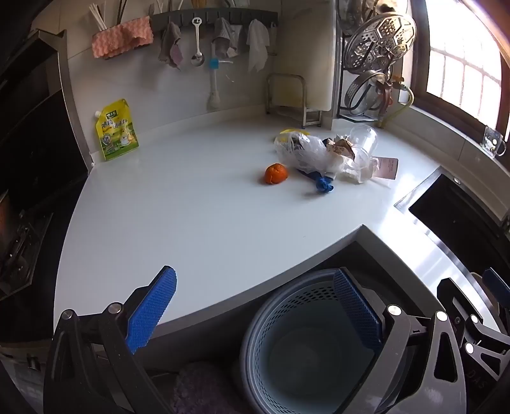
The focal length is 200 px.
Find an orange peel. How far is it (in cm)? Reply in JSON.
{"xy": [275, 173], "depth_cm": 32.2}
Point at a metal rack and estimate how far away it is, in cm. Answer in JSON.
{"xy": [288, 95], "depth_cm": 55.0}
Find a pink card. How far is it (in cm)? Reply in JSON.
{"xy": [387, 168], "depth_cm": 32.5}
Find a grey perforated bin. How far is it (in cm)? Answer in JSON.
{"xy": [305, 343], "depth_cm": 39.0}
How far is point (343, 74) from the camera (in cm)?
43.6
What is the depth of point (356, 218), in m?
0.27
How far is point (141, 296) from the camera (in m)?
0.07
